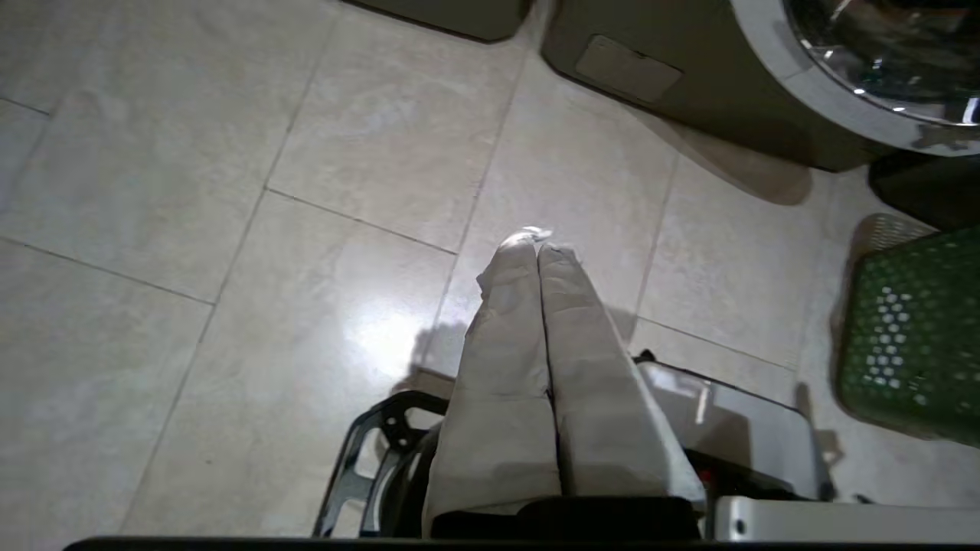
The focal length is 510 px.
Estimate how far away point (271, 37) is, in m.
0.868
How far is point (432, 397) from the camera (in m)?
0.796
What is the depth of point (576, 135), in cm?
92.6
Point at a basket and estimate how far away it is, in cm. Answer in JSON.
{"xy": [912, 336], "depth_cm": 80.2}
